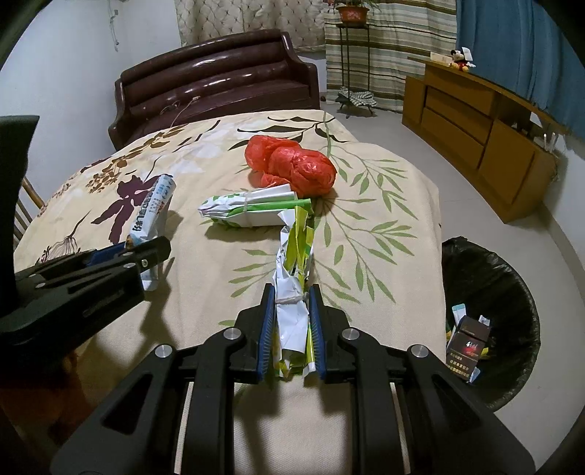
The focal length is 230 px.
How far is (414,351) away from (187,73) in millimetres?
2431

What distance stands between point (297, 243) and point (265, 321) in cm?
4.8

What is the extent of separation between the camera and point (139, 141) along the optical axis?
0.452m

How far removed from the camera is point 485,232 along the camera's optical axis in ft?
2.729

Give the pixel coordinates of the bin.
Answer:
[512,289]

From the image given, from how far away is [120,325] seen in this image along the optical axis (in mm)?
122

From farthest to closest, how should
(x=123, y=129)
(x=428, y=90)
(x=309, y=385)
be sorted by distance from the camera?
(x=123, y=129) → (x=428, y=90) → (x=309, y=385)

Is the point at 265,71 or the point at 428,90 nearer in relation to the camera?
the point at 428,90

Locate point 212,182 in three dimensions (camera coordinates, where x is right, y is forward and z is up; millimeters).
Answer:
(-84, 224, 56)

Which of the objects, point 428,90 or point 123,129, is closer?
point 428,90

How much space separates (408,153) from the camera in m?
1.346

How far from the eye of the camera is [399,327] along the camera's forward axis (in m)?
0.109

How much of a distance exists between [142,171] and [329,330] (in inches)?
13.11

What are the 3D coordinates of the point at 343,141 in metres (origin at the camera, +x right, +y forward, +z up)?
(0.069, 0.283, 0.128)

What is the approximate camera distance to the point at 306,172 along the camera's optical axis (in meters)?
0.163

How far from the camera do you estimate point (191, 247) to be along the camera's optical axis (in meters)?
0.167

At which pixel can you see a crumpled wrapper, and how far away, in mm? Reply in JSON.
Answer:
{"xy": [293, 292], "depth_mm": 105}

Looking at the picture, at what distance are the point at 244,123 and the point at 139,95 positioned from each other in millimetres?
2104

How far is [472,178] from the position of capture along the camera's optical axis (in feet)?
3.426
